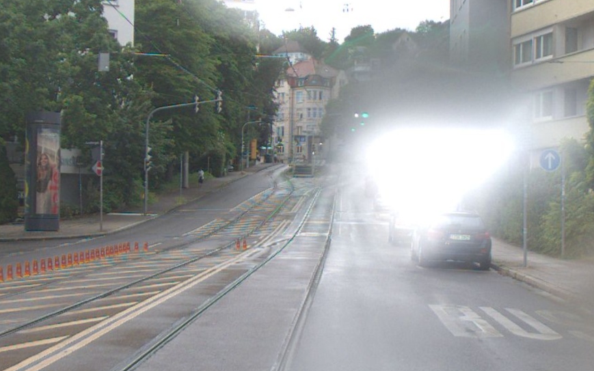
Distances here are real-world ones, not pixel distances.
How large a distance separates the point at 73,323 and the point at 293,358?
13.1 ft

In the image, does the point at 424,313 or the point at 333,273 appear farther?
the point at 333,273

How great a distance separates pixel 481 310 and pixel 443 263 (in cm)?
1206

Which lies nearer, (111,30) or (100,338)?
(100,338)

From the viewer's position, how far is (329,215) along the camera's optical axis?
188 feet

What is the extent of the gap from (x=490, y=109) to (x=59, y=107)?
22.3m

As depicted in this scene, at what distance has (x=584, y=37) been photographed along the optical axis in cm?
5187

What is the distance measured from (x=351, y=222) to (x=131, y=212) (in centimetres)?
1440

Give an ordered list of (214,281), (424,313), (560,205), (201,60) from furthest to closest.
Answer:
1. (201,60)
2. (560,205)
3. (214,281)
4. (424,313)

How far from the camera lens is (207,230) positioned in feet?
155

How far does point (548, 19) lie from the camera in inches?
2063

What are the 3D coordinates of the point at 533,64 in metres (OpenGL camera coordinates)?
(11.57, 5.65, -53.74)

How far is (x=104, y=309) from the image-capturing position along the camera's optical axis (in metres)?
15.4

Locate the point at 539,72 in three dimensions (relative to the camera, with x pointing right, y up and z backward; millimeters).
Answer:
(11713, 5224, -52975)

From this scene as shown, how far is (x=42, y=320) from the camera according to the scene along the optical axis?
47.0ft

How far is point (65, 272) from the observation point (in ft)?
76.9

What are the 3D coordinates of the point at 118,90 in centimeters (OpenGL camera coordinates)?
(-927, 472, -5778)

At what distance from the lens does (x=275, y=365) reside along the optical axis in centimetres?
1031

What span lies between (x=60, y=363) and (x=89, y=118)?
44202 millimetres

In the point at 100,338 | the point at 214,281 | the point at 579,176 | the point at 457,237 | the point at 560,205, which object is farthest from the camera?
the point at 579,176

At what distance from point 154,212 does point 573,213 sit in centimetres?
3358

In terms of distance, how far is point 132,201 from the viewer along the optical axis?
65878mm

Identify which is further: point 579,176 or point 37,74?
point 37,74
